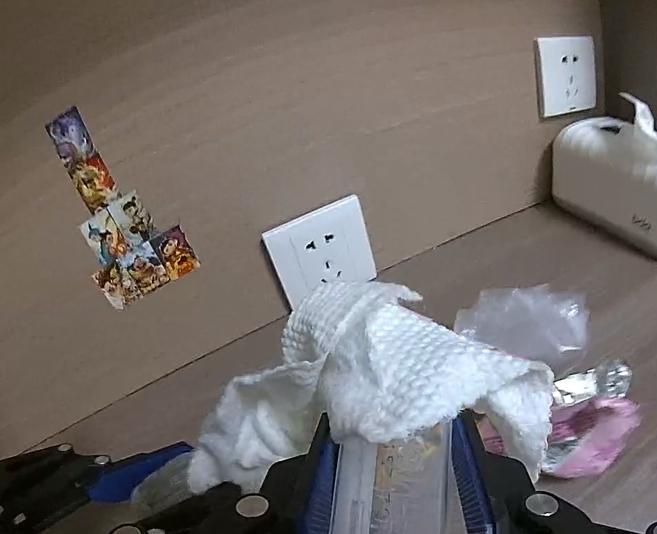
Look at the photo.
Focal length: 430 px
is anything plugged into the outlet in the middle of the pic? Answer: No, nothing is plugged into it.
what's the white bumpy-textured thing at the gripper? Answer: a crumpled cloth or paper towel
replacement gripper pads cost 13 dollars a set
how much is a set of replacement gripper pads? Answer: A set costs 13 dollars.
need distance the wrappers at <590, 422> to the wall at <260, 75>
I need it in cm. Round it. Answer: 30 centimetres
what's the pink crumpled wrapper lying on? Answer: the wood-grain tabletop
